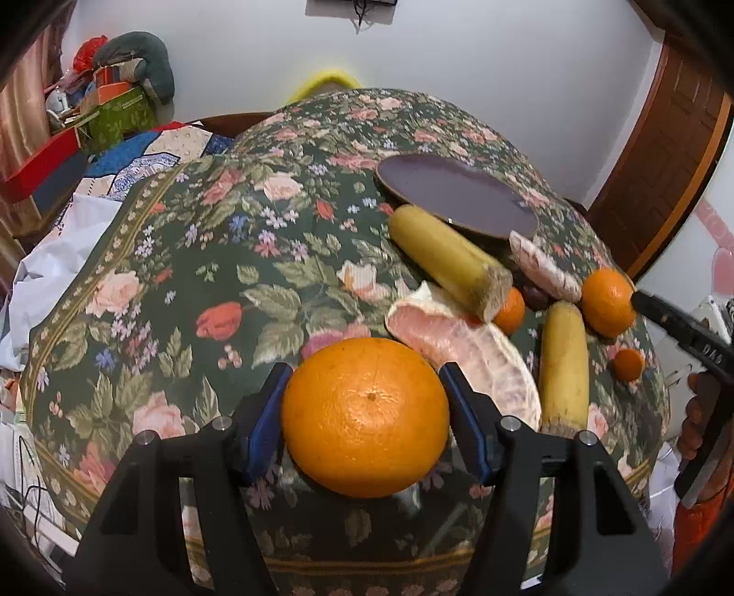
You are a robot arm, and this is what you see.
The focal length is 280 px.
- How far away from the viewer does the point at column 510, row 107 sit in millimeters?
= 1246
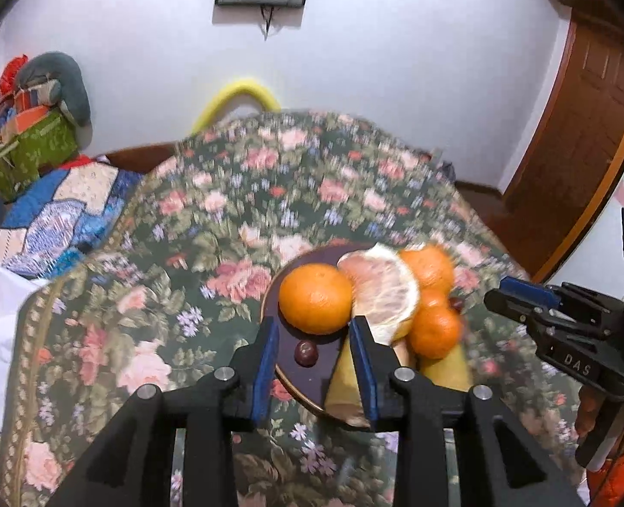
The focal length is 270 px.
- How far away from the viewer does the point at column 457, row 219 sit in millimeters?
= 416
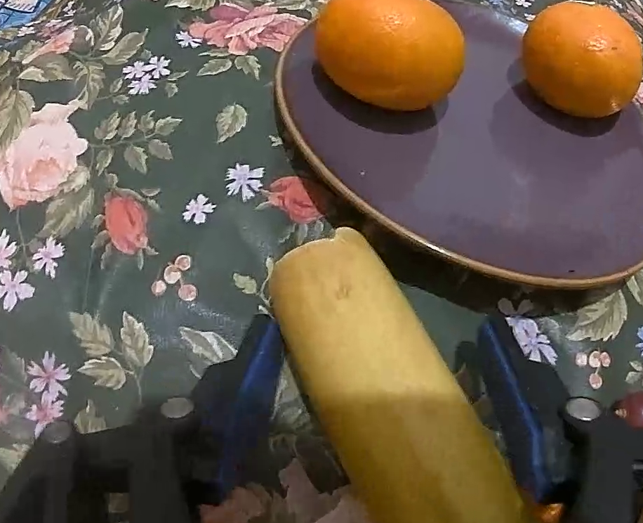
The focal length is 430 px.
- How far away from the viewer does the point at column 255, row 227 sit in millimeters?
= 143
